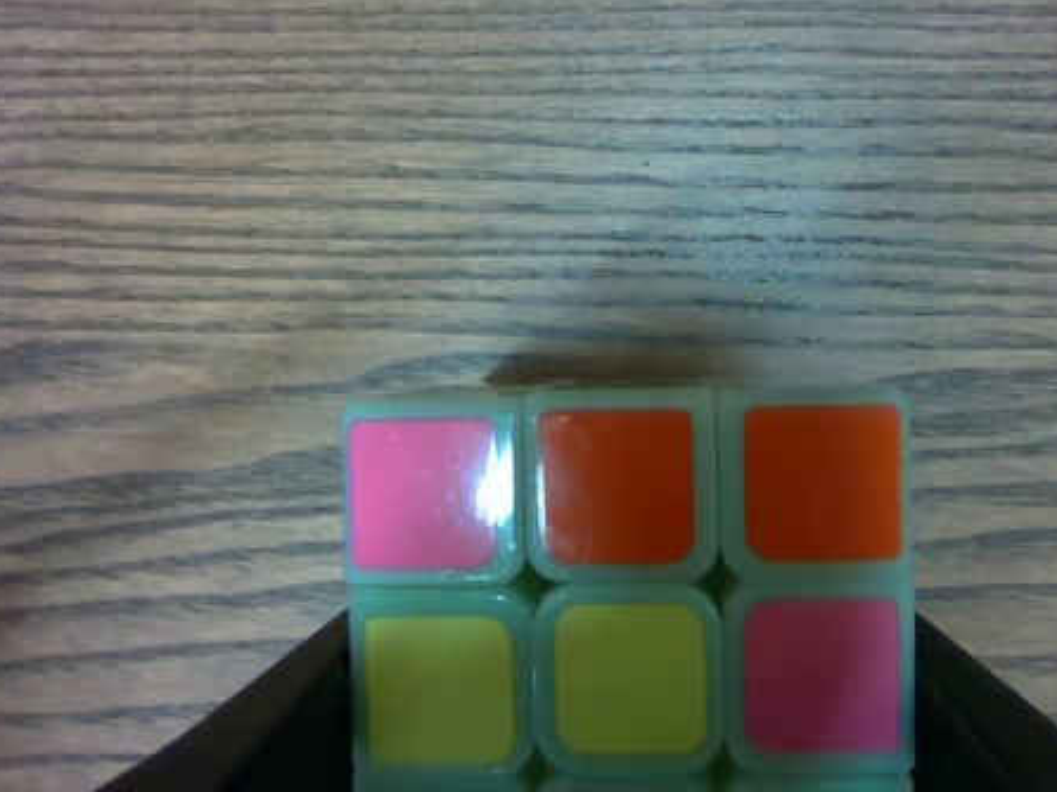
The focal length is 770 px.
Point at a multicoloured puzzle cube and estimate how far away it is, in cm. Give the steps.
Position in the image: (626, 546)
Edges: (351, 589), (911, 589)
Size in pixels = 911 - 351 = 560 px
Real size ≈ 5.4 cm
Depth = focal length · real size / size in pixels = 770 · 5.4 / 560 = 7.4 cm
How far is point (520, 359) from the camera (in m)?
0.130
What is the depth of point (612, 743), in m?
0.073
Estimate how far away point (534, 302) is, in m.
0.130
